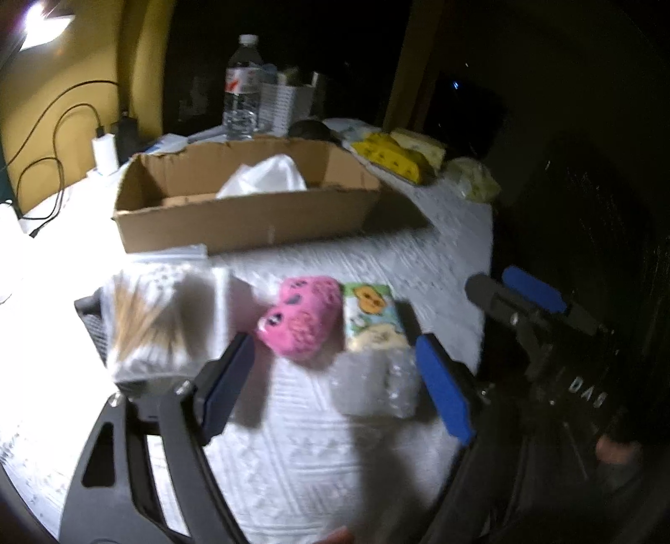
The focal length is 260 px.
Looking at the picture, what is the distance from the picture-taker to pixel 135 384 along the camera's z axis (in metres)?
0.119

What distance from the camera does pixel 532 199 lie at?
1565 mm

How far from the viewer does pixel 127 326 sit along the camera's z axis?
11.4cm

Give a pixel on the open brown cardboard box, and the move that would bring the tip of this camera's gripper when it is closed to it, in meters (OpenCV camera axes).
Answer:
[247, 218], offset (-0.074, -0.080, 0.080)

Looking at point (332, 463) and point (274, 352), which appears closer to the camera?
point (332, 463)

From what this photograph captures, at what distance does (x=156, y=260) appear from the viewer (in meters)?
0.140

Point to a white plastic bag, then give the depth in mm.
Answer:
(268, 178), 253 mm

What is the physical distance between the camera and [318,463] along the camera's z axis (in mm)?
129

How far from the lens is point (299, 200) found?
219 millimetres

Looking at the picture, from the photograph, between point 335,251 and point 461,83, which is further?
point 461,83

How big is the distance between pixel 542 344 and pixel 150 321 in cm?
19.9

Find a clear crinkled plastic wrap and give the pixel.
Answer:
(377, 385)

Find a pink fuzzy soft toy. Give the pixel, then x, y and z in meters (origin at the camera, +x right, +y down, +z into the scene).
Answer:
(300, 322), at (-0.022, 0.035, 0.167)

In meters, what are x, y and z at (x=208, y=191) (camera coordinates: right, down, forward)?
(-0.158, -0.101, 0.287)

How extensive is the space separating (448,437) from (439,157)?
506 mm

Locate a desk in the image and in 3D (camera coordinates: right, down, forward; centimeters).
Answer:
(440,260), at (13.6, -1.3, 30.8)

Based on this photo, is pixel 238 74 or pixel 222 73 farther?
pixel 222 73

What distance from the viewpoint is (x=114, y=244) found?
203mm

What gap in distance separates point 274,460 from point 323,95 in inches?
28.29

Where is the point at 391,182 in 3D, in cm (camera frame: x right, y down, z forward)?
(10.5, -15.9, 43.7)

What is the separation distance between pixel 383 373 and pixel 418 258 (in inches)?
7.25

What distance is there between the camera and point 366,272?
0.861 ft
